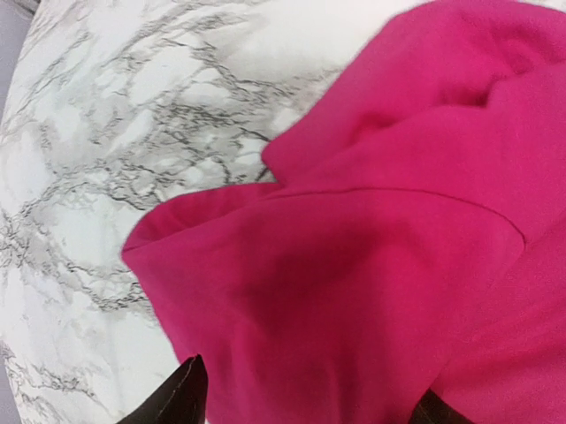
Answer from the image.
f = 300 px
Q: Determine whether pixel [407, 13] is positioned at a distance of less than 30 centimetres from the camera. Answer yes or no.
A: Yes.
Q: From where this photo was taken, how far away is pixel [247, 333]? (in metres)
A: About 0.121 metres.
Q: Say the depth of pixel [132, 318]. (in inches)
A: About 6.4 inches.
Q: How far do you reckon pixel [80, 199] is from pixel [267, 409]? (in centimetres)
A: About 18.4 centimetres.
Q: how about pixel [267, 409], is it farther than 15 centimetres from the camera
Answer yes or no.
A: No.
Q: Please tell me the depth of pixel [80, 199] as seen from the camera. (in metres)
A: About 0.179 metres.
